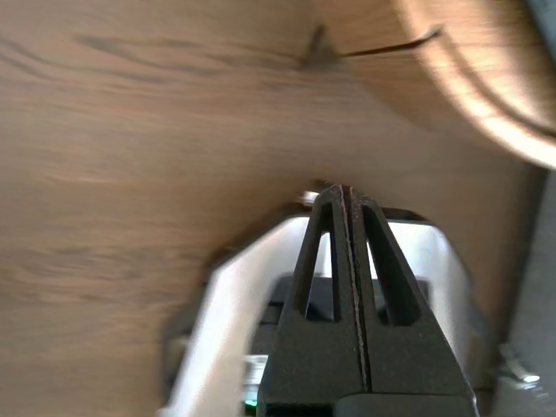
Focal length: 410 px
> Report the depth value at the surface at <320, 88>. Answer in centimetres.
Depth: 84.8 cm.
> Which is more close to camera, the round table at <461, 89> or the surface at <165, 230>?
Looks like the round table at <461, 89>.
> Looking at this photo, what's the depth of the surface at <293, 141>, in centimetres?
87.2 cm from the camera.
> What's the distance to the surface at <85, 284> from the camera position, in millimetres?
About 931 mm from the camera.
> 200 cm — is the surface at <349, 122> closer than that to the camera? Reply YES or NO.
YES
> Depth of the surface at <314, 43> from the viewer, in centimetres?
Looks like 82.2 cm.
